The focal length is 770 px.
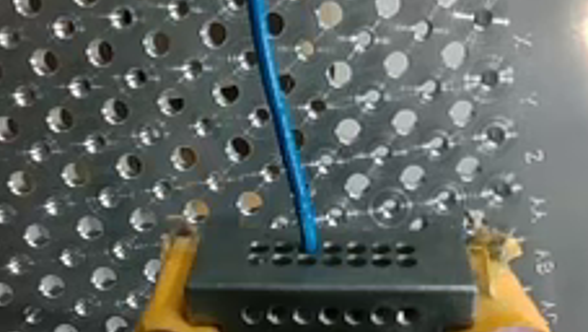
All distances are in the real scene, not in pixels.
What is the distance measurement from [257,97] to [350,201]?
0.050 m

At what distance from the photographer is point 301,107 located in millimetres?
273

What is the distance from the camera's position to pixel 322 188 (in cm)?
27.9

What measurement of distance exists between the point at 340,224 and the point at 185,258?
160 millimetres

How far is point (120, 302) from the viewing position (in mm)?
294

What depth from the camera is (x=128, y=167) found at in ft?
0.933

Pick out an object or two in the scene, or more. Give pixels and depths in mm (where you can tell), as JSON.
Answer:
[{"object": "dark grey rectangular connector", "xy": [327, 273], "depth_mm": 115}, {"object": "thin blue cable", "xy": [270, 63]}]

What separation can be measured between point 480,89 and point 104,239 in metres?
0.146

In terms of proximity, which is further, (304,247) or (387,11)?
(387,11)

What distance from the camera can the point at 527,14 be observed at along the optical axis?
10.27 inches

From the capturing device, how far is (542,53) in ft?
0.864

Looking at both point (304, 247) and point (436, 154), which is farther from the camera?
point (436, 154)

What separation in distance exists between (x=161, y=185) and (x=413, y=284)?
0.184 m

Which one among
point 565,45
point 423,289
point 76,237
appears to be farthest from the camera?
point 76,237

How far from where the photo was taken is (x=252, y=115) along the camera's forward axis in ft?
0.905

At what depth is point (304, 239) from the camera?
123 millimetres

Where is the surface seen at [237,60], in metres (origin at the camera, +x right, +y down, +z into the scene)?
(-0.020, -0.036, 0.271)

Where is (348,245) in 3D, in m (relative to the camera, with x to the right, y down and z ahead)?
(0.009, 0.013, 0.122)
